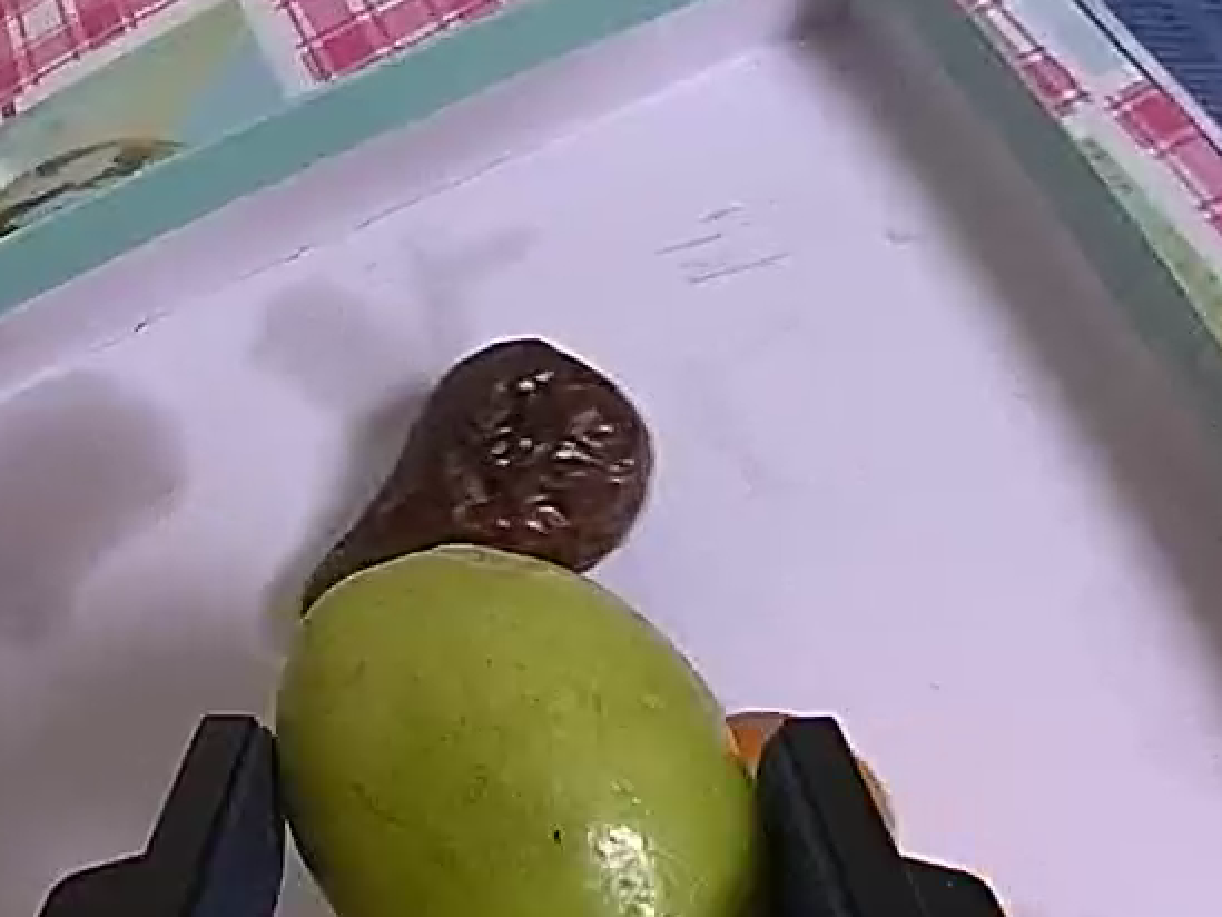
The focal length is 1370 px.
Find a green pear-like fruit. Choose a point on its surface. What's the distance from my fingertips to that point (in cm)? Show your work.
Where the fingertips would meet: at (515, 776), depth ≈ 12.9 cm
Green pear-like fruit: at (517, 786), depth ≈ 9.7 cm
Forward = object depth - fingertip depth = 9.7 - 12.9 = -3.2 cm
Right of the fingertips ≈ 0.0 cm
Down from the fingertips ≈ -0.8 cm
Straight-line distance = √(forward² + right² + down²) = √((-3.2)² + 0.0² + (-0.8)²) = 3.3 cm
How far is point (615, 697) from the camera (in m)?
0.10
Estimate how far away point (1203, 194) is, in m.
0.21
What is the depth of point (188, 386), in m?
0.24
